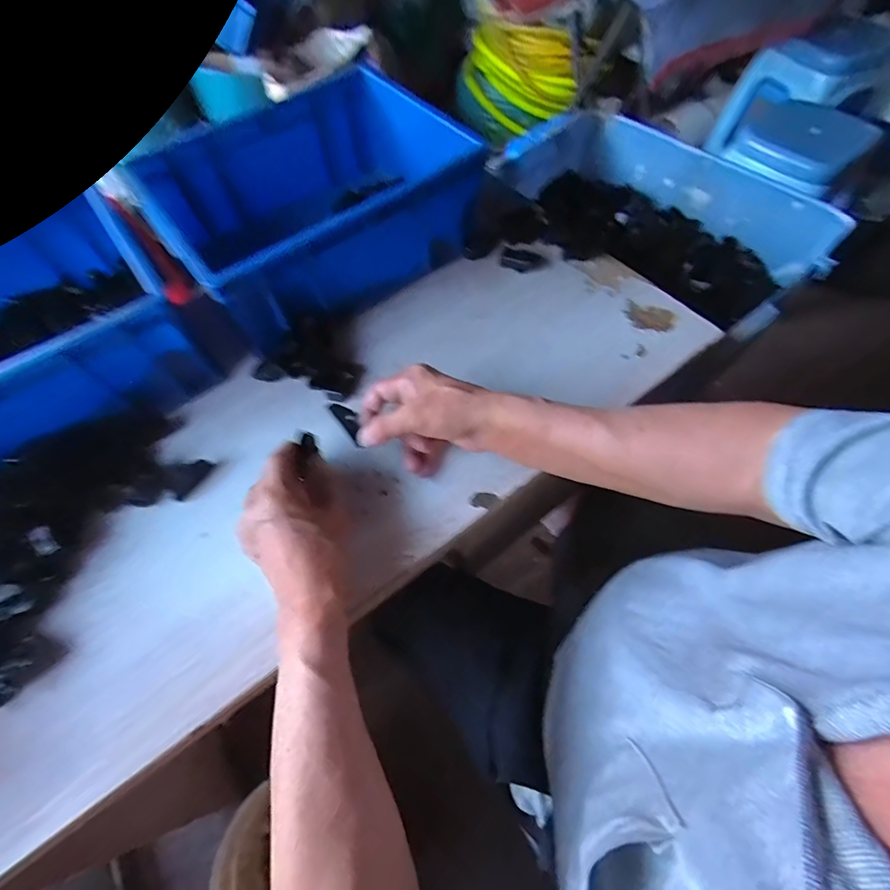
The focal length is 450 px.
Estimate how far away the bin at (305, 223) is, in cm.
54.8
